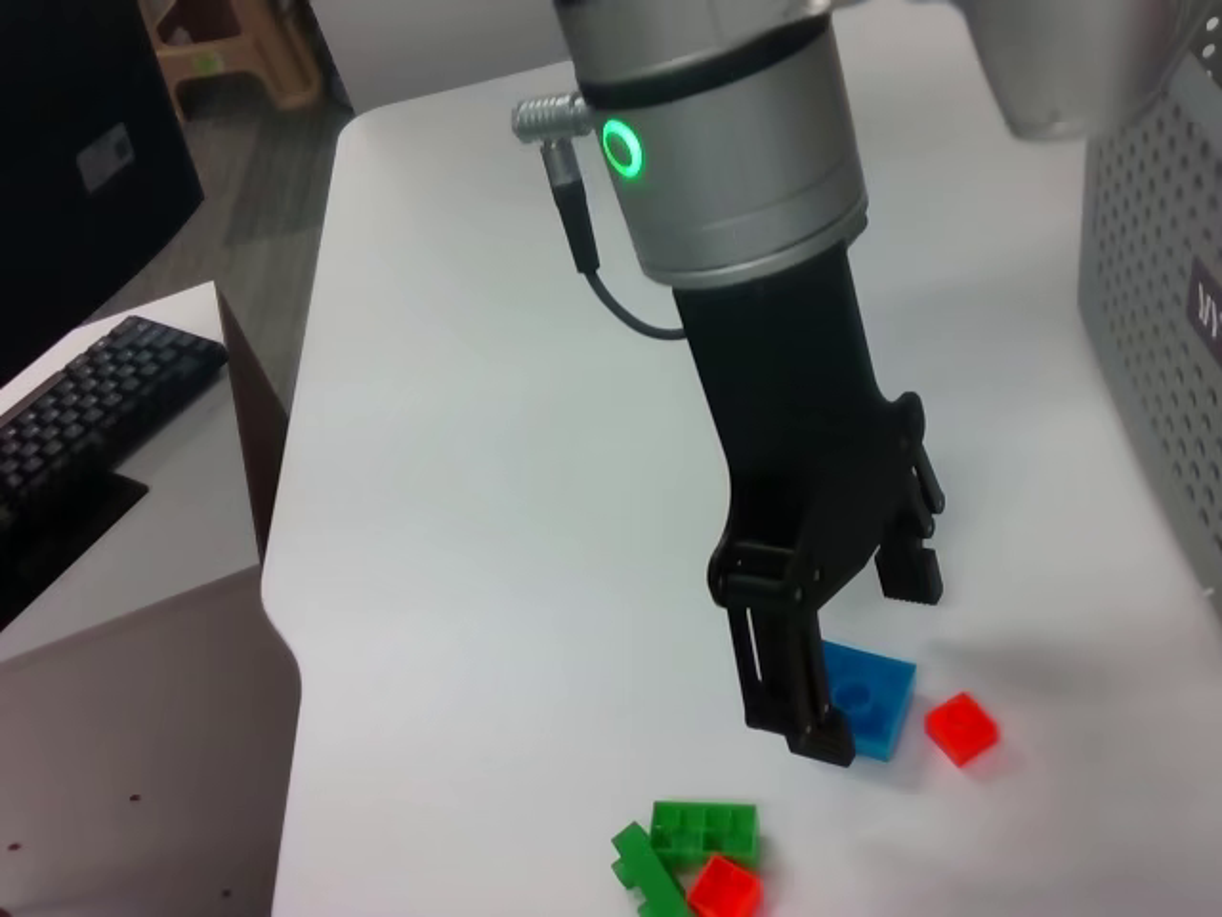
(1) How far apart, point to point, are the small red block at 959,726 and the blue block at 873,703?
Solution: 2.6 cm
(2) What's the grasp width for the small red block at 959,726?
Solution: 1.8 cm
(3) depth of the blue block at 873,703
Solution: 36.3 cm
